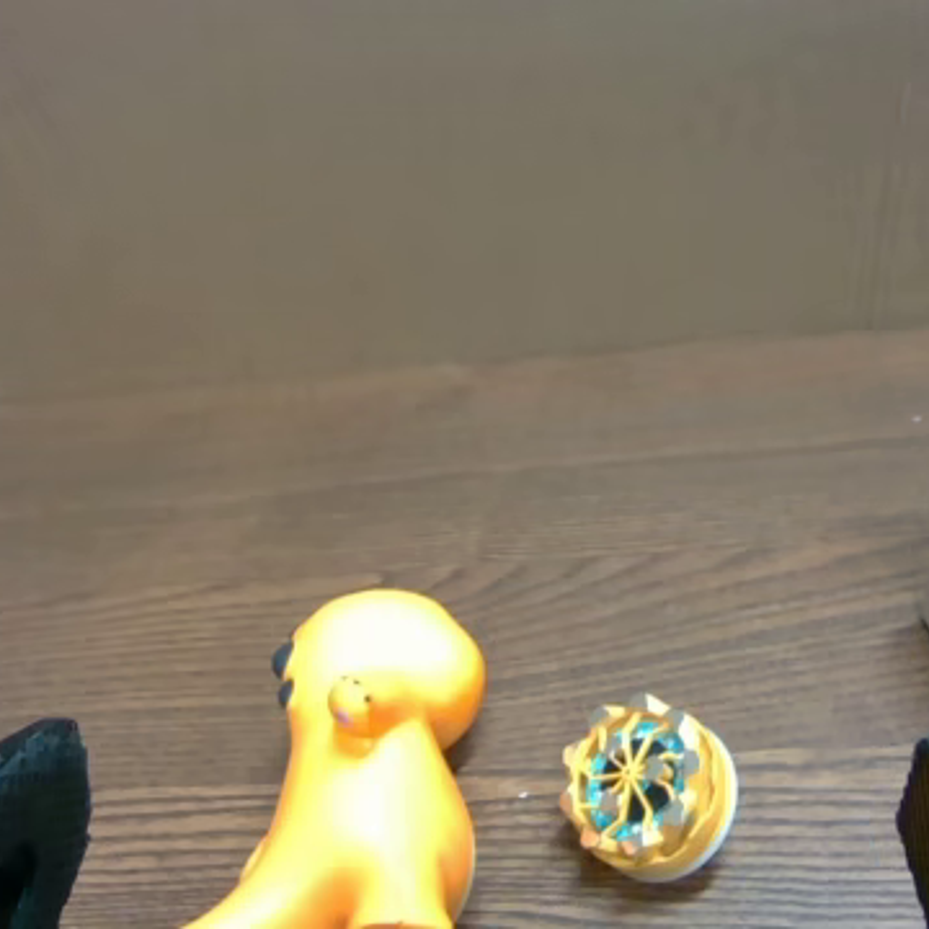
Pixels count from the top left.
If you extend the line from the small round gold toy near (649, 798) through the orange dinosaur toy near (362, 860) beyond the orange dinosaur toy near (362, 860), does it keep heading left or right horizontally? Format: JSON
Answer:
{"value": "left"}
Reading the scene left to right like a line of text, which comes first, the orange dinosaur toy near (362, 860) or the small round gold toy near (649, 798)? Format: JSON
Answer:
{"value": "the orange dinosaur toy"}
